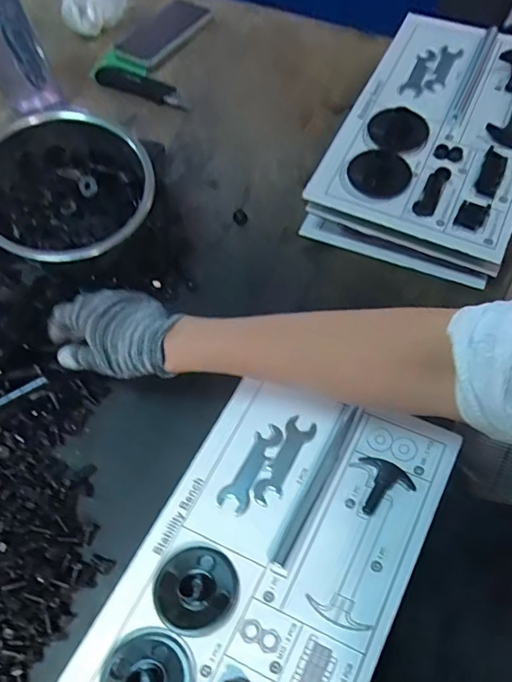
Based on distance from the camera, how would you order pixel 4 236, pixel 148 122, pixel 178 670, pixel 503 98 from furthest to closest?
pixel 148 122 → pixel 503 98 → pixel 4 236 → pixel 178 670

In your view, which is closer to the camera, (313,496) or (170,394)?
(313,496)

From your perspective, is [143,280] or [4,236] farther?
[143,280]

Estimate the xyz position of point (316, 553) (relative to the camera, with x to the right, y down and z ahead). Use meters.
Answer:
(0.055, 0.191, 0.403)

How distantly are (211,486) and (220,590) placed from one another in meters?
0.096

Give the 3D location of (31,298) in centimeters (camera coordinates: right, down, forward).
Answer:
(-23.6, -3.7, 55.8)

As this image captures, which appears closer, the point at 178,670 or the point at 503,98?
the point at 178,670

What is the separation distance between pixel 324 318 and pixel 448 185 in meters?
0.295

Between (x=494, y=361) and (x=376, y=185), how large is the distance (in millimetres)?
334

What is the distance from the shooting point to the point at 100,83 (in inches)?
32.89

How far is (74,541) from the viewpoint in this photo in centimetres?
42.9

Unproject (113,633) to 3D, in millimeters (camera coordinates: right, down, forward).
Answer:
(-120, 248, 384)

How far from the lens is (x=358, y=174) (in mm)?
577

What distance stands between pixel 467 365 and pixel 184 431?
0.967 feet

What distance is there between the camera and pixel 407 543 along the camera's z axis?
15.77 inches

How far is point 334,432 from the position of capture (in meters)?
0.467

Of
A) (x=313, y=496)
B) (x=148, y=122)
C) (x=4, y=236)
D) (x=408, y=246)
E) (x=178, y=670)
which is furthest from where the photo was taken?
(x=148, y=122)

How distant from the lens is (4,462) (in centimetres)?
47.2

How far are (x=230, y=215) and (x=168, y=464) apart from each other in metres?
0.326

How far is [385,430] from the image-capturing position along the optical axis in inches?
18.19

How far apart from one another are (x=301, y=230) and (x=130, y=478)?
35.8 cm

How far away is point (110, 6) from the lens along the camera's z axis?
90.4 cm

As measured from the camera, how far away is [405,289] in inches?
22.81
